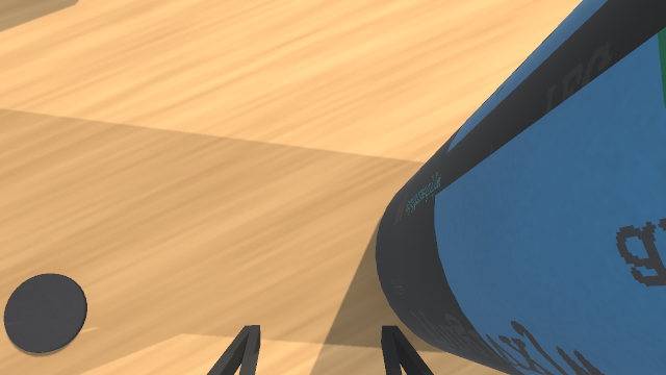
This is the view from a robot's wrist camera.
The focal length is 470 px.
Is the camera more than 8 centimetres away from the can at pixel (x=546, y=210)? No.
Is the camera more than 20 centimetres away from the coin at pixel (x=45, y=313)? No.
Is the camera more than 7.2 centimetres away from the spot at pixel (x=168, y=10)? Yes.
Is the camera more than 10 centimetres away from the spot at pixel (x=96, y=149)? Yes.
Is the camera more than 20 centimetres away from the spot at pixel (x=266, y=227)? No.
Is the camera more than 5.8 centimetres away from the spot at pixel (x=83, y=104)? Yes.
